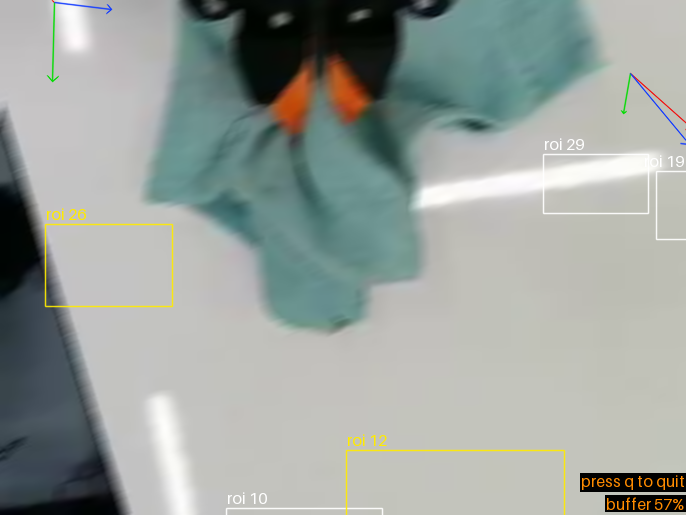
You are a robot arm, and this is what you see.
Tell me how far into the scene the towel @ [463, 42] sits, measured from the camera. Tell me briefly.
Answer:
The camera is 187mm from the towel @ [463, 42].
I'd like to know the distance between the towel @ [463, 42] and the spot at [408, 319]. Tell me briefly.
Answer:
Somewhere around 143mm.
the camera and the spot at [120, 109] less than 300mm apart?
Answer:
Yes
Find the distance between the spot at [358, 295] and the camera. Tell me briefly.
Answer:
Depth: 220mm.
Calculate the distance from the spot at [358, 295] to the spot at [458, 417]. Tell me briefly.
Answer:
I get 97mm.
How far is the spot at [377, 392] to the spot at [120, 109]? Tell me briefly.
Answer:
I'd say 203mm.
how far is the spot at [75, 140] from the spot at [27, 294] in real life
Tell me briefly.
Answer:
I get 1048mm.
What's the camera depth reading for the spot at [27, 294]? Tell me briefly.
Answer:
The spot at [27, 294] sits about 1026mm away.
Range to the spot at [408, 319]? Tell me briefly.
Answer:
239mm from the camera.
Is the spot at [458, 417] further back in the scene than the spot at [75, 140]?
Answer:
Yes
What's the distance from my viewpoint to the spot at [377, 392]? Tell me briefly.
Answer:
Its depth is about 252mm.
